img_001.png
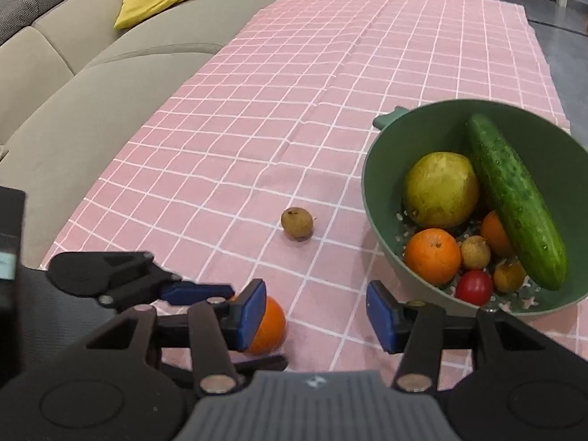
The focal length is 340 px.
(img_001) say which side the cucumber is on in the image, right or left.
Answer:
Right
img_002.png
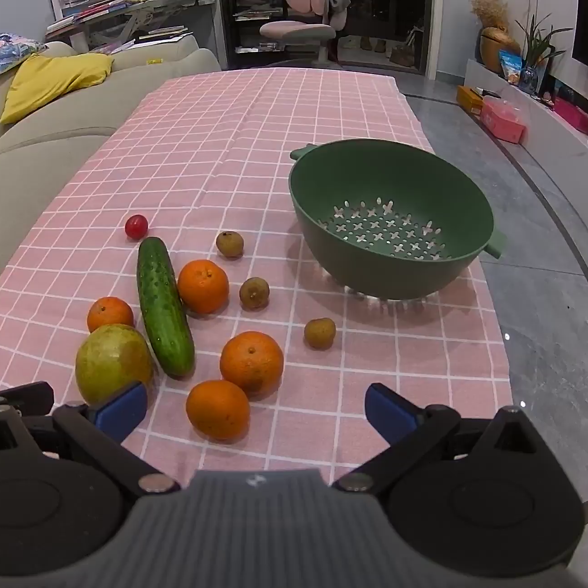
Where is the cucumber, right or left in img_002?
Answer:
Left
